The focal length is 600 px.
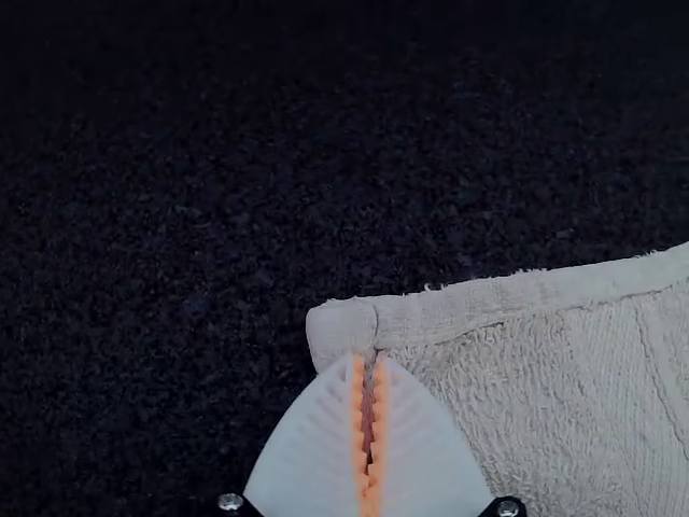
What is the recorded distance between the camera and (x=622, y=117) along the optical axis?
16.0cm

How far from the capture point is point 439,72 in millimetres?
155

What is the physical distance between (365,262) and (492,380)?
0.129ft

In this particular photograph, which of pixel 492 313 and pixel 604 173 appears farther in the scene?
pixel 604 173

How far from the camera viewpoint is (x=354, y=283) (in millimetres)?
127

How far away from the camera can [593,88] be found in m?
0.163

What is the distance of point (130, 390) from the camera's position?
0.111m

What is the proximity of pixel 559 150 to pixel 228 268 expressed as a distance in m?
0.091

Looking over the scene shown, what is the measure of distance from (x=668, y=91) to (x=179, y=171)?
0.511 feet

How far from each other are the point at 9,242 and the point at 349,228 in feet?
0.279

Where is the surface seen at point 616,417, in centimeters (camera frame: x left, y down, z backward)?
(-4.8, 3.0, -10.7)

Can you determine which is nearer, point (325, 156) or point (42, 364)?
point (42, 364)

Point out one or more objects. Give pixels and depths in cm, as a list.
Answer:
- towel (537, 365): 11.0 cm

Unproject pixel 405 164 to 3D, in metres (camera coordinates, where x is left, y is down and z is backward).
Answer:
(-0.007, -0.025, -0.141)

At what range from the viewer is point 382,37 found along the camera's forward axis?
158 millimetres

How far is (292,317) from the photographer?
0.122 metres

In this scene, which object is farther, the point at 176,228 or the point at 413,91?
the point at 413,91

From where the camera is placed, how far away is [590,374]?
0.363ft
